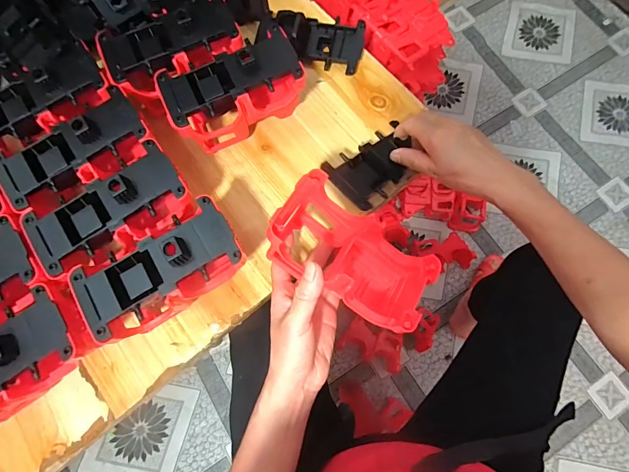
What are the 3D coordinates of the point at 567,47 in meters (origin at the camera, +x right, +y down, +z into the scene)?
(0.832, -0.621, 1.168)

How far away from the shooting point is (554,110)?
1104 mm

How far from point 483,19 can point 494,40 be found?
8.1 cm

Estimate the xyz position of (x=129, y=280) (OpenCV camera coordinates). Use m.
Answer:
(-0.197, 0.047, 0.379)

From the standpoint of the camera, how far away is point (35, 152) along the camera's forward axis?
0.38 meters

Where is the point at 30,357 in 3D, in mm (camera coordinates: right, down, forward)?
(-257, 110, 321)

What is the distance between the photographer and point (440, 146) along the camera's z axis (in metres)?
0.36

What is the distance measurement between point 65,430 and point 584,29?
1.69 meters

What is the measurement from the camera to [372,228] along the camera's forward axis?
35.1cm

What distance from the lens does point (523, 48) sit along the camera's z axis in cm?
117.6

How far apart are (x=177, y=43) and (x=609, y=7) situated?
4.834 ft

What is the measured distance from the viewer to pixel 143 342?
1.319ft

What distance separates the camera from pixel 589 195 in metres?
1.02

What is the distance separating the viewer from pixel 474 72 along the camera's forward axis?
113.1 cm

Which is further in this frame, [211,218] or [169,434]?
[169,434]

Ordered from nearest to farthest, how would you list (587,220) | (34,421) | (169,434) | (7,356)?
1. (7,356)
2. (34,421)
3. (169,434)
4. (587,220)

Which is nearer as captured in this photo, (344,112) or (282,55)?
(282,55)

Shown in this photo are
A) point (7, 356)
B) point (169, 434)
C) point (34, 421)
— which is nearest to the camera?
point (7, 356)

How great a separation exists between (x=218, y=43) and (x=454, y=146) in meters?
0.29

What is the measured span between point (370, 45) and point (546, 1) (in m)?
1.02

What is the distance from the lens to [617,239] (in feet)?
3.22

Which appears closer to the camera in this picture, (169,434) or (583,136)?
(169,434)

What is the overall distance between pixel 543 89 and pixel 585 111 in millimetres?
142
